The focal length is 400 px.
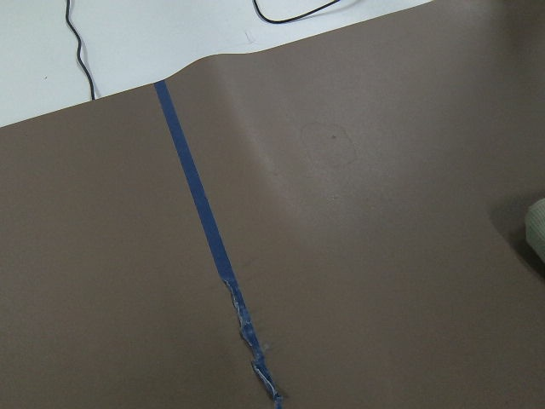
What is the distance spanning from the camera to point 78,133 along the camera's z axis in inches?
13.27

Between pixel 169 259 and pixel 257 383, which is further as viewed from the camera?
pixel 169 259

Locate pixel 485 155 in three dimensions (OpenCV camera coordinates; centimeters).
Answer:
(17.3, -4.2, 32.1)

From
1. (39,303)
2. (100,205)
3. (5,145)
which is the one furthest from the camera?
(5,145)

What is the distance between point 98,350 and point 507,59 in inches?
16.61

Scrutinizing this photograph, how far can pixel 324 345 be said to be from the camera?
257 millimetres

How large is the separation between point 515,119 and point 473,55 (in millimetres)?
79

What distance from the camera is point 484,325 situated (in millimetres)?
261

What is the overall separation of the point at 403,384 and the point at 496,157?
195 millimetres

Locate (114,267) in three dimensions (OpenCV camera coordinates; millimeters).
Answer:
(-113, 43, 284)

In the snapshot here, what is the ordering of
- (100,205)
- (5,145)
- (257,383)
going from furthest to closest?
1. (5,145)
2. (100,205)
3. (257,383)

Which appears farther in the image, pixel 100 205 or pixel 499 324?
pixel 100 205

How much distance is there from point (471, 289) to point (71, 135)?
0.335m

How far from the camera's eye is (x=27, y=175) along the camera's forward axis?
319 mm

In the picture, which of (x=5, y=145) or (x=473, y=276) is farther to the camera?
(x=5, y=145)

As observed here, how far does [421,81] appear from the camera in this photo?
35.9 cm

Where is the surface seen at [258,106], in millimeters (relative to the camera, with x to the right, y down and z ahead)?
(-13, -88, 348)

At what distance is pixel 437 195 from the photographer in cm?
30.5

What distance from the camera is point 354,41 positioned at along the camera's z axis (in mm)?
383

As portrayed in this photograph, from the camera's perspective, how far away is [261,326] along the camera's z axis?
0.263 m

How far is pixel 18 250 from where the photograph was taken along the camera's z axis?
290 millimetres

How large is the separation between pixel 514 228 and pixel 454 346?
0.335 ft

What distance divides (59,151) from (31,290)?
0.384 feet
